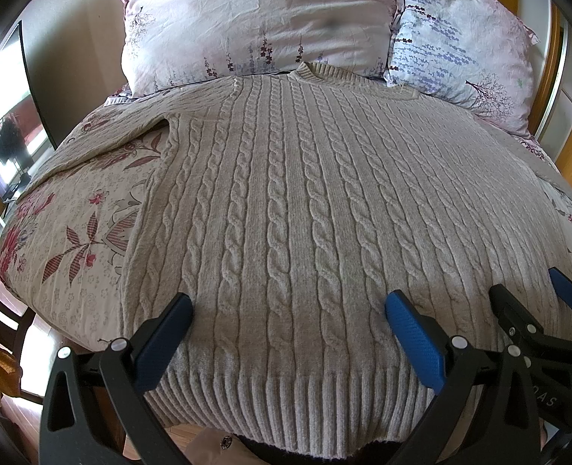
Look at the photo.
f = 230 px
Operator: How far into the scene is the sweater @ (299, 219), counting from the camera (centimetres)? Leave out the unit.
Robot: 14.1
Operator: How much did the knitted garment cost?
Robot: Can't tell from the photo.
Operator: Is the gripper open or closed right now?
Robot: The gripper is open, with a wide gap between its blue-tipped fingers.
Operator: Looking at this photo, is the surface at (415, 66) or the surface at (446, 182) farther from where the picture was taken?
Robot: surface at (415, 66)
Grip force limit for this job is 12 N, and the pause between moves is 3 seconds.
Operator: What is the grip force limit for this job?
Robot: The grip force limit is 12 N.
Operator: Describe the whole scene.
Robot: A beige cable-knit sweater is spread out on a surface covered in floral fabric, with two patterned pillows behind it. Black gripper parts with blue pads reach in from the bottom of the view.
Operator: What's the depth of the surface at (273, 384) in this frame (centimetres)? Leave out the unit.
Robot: 8.7
